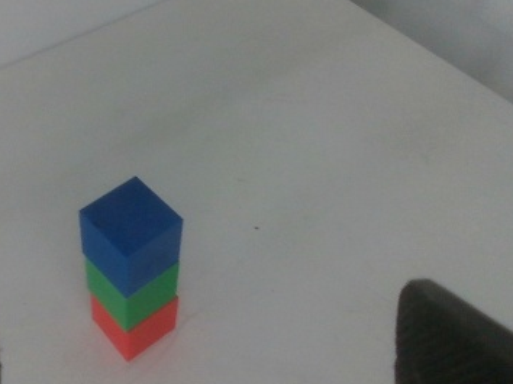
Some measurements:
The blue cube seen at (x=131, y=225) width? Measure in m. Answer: I'd say 0.066 m.
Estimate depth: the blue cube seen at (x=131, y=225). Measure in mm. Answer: The blue cube seen at (x=131, y=225) sits about 438 mm away.
